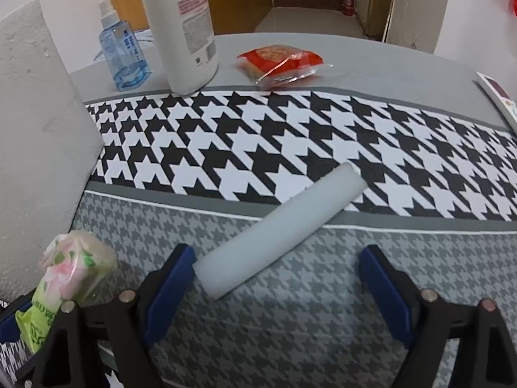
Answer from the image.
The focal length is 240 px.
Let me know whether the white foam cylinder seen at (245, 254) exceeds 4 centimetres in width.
No.

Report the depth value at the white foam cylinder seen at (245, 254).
Around 4.4 inches.

